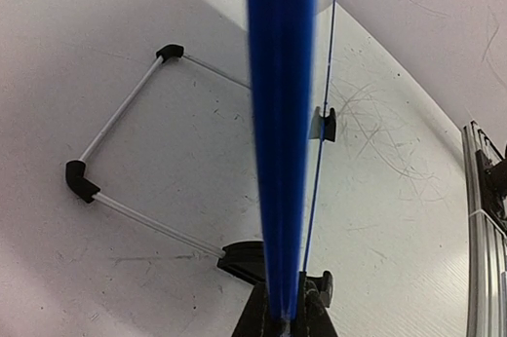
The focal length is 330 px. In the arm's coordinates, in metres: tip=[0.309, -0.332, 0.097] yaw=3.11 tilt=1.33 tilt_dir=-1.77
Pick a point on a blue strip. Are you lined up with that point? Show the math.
Blue strip: at (281, 92)
Going straight down, the gripper lands at: (183, 333)
Error right in the image ≈ -0.044 m, ignoring height (the point only appears right of the landing spot because of the viewpoint)
Error up in the image ≈ -0.003 m
Image right, in the arm's axes = (cos(yaw), sin(yaw)) = (cos(3.11), sin(3.11)) = (-1.000, 0.032)
Image up, in the arm's axes = (-sin(yaw), cos(yaw)) = (-0.032, -1.000)
Move = error right · image right + error up · image up = -0.044 · (-1.000, 0.032) + (-0.003) · (-0.032, -1.000) = (0.044, 0.002) m
New position = tip + move = (0.309, -0.332) + (0.044, 0.002) = (0.353, -0.330) m
Distance to move = √(0.044² + 0.002²) = 0.044 m
Lined up (within 0.02 m)? 0.044 ≥ 0.02, so no
